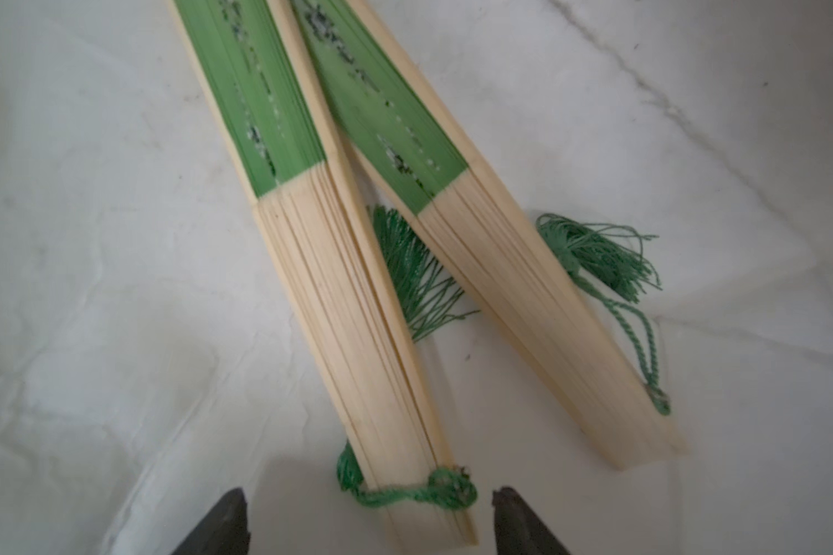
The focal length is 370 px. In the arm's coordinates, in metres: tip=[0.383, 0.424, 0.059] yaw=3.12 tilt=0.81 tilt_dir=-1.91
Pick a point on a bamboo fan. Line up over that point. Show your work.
Bamboo fan: at (309, 211)
Spot straight below the gripper: (353, 492)
Gap right in the image ≈ -0.023 m
Gap up in the image ≈ 0.069 m
Image right, in the arm's axes = (cos(yaw), sin(yaw)) = (cos(3.12), sin(3.12)) = (-1.000, 0.022)
Image up, in the arm's axes = (-sin(yaw), cos(yaw)) = (-0.022, -1.000)
Move = gap right × image right + gap up × image up = -0.023 × (-1.000, 0.022) + 0.069 × (-0.022, -1.000) = (0.021, -0.070) m
New position = tip + move = (0.383, 0.424) + (0.021, -0.070) = (0.404, 0.354) m
Distance to move = √(0.021² + (-0.070)²) = 0.073 m
Lined up already (within 0.02 m)? 0.073 ≥ 0.02, so no
